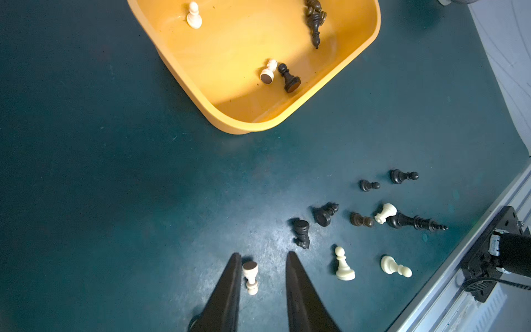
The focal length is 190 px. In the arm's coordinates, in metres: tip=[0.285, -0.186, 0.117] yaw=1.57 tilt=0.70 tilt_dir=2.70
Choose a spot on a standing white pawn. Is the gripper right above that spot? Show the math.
Standing white pawn: at (194, 16)
Where the gripper would land: (228, 229)
Gap right in the picture ~ -0.045 m
Gap up in the picture ~ 0.207 m
Picture right, in the arm's axes = (cos(yaw), sin(yaw)) = (cos(1.57), sin(1.57)) = (0.001, 1.000)
Picture up, in the arm's axes = (-sin(yaw), cos(yaw)) = (-1.000, 0.001)
Move = gap right * picture right + gap up * picture up = -0.045 * (0.001, 1.000) + 0.207 * (-1.000, 0.001) = (-0.207, -0.045) m
Goal = tip + move = (0.285, -0.186) + (-0.207, -0.045) = (0.078, -0.231) m
Distance to move = sqrt((-0.207)**2 + (-0.045)**2) = 0.212 m
Lined up (within 0.02 m)? 0.212 >= 0.02, so no
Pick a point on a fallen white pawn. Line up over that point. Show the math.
Fallen white pawn: at (249, 273)
Where the gripper would land: (228, 229)
Gap right in the picture ~ 0.021 m
Gap up in the picture ~ -0.039 m
Picture right, in the arm's axes = (cos(yaw), sin(yaw)) = (cos(1.57), sin(1.57)) = (0.001, 1.000)
Picture up, in the arm's axes = (-sin(yaw), cos(yaw)) = (-1.000, 0.001)
Move = gap right * picture right + gap up * picture up = 0.021 * (0.001, 1.000) + (-0.039) * (-1.000, 0.001) = (0.039, 0.021) m
Goal = tip + move = (0.285, -0.186) + (0.039, 0.021) = (0.324, -0.165) m
Distance to move = sqrt(0.039**2 + 0.021**2) = 0.044 m
Lined up to begin with (within 0.02 m)? 0.044 >= 0.02, so no
